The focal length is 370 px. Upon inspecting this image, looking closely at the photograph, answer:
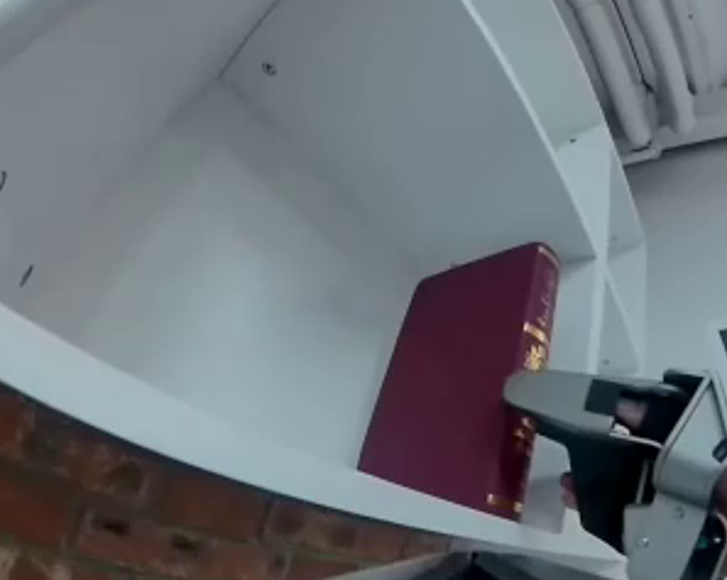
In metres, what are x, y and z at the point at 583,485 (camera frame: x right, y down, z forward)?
(0.121, 0.109, 0.163)

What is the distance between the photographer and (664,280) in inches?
34.71

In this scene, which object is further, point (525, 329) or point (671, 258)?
point (671, 258)

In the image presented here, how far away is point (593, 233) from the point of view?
15.74 inches

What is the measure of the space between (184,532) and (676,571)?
0.419m

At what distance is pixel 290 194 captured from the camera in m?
0.420

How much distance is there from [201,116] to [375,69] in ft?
0.569

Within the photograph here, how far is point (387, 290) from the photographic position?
48.6 cm

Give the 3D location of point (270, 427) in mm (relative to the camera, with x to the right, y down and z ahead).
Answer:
(-95, 130, 354)

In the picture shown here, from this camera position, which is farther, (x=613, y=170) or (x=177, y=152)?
(x=613, y=170)

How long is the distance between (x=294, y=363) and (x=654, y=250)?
1173mm

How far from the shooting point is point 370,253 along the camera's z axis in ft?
1.567

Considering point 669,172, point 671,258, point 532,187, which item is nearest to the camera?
point 532,187

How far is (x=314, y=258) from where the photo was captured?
42.6cm

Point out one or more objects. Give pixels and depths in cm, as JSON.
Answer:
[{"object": "book", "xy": [461, 385], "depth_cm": 26.8}]

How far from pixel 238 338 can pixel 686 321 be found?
1.056 metres

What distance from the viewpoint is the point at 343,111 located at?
370mm

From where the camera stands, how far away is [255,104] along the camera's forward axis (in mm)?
401
